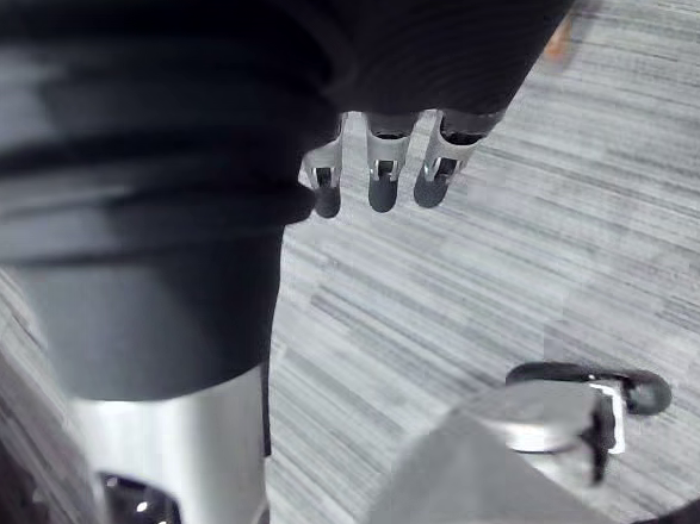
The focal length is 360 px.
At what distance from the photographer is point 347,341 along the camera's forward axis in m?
0.656

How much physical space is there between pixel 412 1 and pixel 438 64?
1.6cm

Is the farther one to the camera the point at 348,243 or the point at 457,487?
the point at 348,243

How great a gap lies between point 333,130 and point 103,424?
63mm

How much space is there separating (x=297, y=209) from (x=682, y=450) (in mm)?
638

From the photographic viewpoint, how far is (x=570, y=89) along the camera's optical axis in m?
0.557

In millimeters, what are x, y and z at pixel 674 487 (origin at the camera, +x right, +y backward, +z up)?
(419, -448, -292)

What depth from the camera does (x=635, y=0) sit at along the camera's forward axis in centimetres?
53.4

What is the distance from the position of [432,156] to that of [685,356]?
0.539 meters

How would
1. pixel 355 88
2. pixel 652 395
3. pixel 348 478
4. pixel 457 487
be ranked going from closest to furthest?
pixel 355 88, pixel 457 487, pixel 652 395, pixel 348 478

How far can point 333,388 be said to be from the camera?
25.74 inches

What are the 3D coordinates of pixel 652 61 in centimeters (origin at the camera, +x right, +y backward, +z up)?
(42.7, -51.8, 28.3)

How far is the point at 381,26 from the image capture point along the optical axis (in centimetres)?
6.2

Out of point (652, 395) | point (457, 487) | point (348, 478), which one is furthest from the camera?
point (348, 478)

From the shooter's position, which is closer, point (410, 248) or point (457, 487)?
point (457, 487)

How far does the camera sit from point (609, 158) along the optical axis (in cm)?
52.5

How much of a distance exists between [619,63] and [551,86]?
0.293 feet

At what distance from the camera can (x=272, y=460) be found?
0.689 meters

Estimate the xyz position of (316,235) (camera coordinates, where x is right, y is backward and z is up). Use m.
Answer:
(-0.066, -0.717, 0.053)

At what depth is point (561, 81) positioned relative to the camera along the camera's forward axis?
565 millimetres

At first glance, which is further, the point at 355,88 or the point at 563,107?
the point at 563,107

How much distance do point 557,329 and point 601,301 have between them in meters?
0.068

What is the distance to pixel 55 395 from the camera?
953 mm
